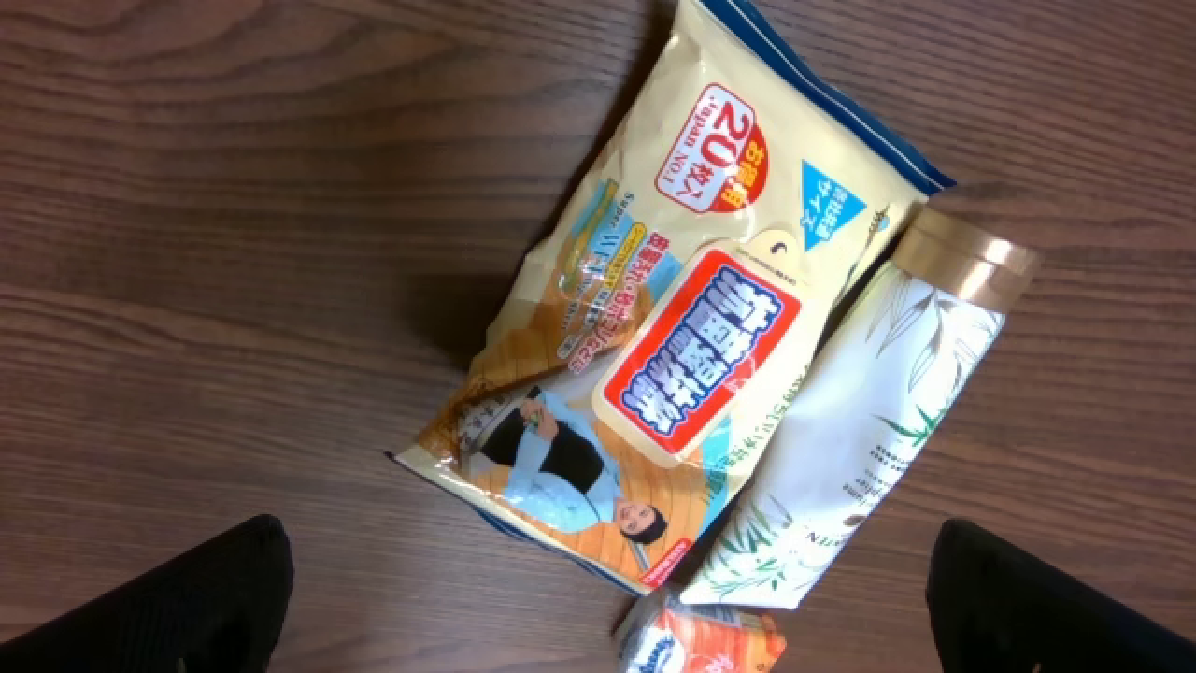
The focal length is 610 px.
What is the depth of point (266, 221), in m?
0.23
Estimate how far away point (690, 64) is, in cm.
19.4
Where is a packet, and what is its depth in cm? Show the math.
Pixel: (750, 189)
Opposite edges: (524, 538), (822, 82)
Span in the image = √((822 − 524)² + (538 − 82)²) = 545 px
Actual span ≈ 19.8 cm
Depth = focal length × actual span / span in the image = 610 × 19.8 / 545 = 22.2 cm
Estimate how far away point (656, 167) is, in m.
0.20
